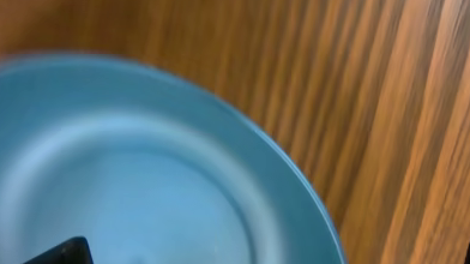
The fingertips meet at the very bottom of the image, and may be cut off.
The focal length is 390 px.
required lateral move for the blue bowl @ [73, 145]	left
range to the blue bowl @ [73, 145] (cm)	17.7
